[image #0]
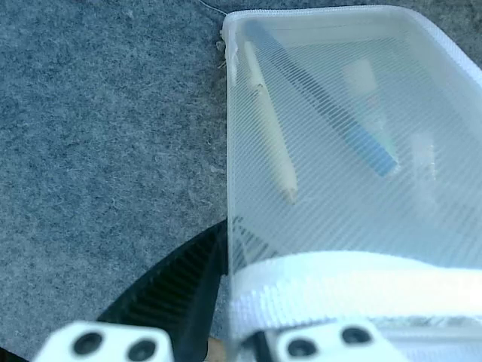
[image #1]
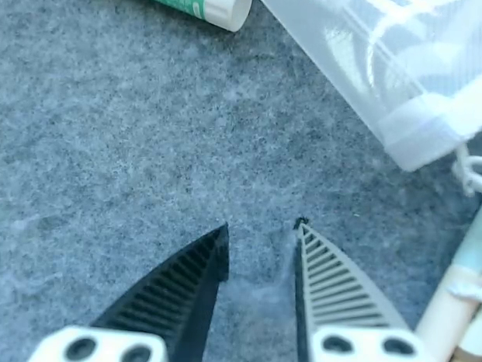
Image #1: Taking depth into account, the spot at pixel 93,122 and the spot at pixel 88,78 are 21 mm apart.
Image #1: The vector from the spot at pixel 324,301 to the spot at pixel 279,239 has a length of 43 mm.
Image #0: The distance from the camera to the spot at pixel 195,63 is 260 mm.
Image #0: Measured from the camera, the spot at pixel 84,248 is 283 mm away.
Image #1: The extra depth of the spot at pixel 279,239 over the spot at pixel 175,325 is 51 mm.
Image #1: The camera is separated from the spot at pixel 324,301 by 95 mm.
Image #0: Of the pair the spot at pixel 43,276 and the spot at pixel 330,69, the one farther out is the spot at pixel 43,276.
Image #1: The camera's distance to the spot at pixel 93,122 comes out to 154 mm.
